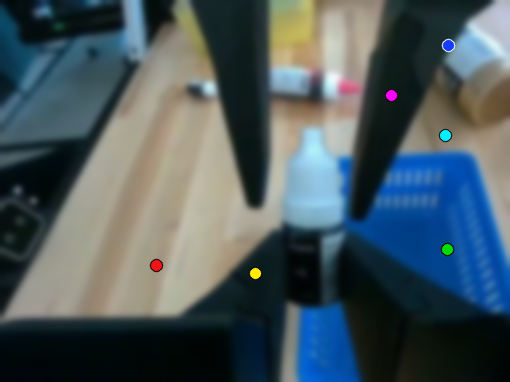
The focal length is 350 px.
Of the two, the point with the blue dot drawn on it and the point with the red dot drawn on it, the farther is the point with the red dot drawn on it.
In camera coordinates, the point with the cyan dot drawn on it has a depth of 31.0 cm.
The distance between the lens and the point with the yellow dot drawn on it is 7.5 cm.
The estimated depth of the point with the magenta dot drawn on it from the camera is 8.1 cm.
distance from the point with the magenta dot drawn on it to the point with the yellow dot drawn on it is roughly 5.3 cm
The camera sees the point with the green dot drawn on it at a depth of 24.4 cm.
